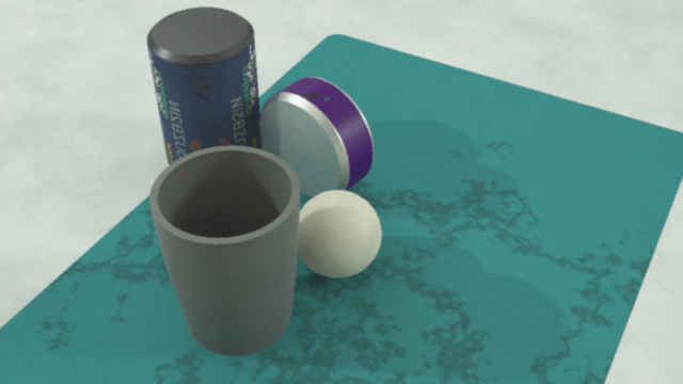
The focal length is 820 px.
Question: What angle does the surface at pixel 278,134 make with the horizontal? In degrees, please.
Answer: 90

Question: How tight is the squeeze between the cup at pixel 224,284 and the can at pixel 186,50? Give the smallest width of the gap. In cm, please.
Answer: 8.7

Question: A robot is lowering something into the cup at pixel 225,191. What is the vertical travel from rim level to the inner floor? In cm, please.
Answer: 9.7

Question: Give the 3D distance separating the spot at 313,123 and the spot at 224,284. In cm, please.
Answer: 15.0

